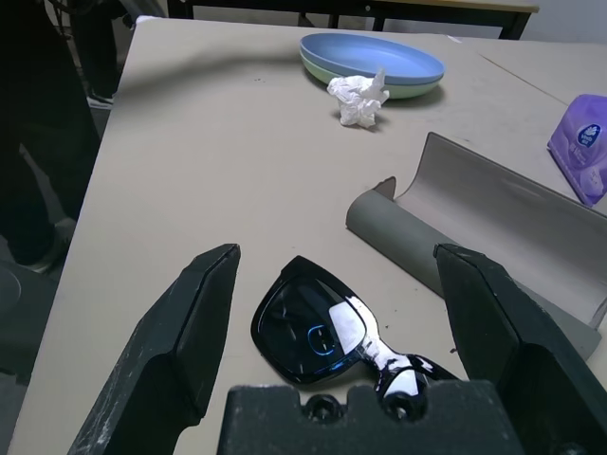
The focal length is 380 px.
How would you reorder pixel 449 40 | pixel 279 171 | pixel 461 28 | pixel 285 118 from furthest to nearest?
pixel 461 28, pixel 449 40, pixel 285 118, pixel 279 171

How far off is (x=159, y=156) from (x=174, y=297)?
232 mm

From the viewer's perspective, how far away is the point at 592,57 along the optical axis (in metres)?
0.776

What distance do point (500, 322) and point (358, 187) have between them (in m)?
0.225

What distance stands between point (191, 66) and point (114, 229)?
29.4cm

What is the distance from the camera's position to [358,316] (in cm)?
18.9

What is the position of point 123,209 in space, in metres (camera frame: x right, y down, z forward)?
(-0.116, -0.011, 0.245)

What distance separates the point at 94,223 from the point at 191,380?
183 mm

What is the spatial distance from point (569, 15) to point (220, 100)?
1736 mm

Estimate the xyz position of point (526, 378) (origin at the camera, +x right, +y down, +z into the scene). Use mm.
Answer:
(48, 32, 78)

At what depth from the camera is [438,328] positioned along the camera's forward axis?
20.6 centimetres

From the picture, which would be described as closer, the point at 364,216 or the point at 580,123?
the point at 364,216

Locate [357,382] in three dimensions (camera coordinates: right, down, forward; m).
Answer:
(0.027, 0.075, 0.177)

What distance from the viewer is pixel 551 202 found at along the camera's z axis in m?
0.237

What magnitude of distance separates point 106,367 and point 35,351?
26.5 centimetres

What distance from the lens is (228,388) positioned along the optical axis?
0.544ft

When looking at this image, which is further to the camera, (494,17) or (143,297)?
(494,17)

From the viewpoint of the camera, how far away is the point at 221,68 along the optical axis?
0.457 meters

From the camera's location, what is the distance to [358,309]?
0.191 meters

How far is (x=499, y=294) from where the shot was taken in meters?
0.090

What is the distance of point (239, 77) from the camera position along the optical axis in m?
0.446

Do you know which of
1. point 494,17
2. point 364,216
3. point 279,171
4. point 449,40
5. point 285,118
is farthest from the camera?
point 494,17
